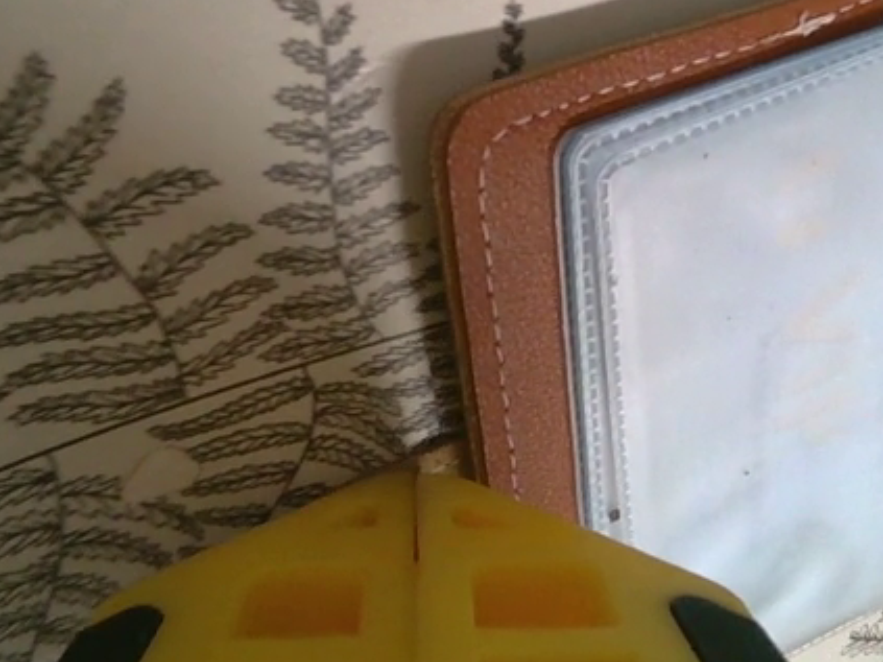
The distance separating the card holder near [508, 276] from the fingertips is 1.2 in.
